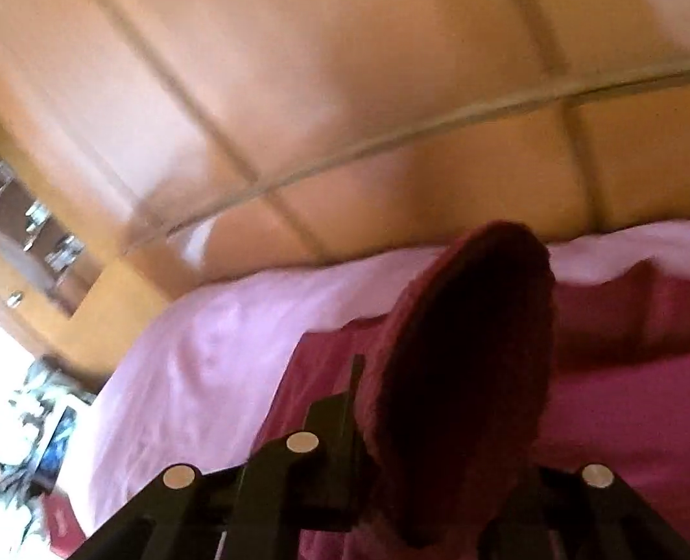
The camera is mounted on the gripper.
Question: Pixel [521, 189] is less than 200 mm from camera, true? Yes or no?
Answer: no

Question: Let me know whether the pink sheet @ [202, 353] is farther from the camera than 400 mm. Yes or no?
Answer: yes

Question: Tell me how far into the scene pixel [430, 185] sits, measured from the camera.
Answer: approx. 417 mm

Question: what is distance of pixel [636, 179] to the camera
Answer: approx. 290 mm

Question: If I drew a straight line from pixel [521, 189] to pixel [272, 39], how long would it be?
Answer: approx. 288 mm

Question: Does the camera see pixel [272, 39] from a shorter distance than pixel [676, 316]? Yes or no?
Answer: no

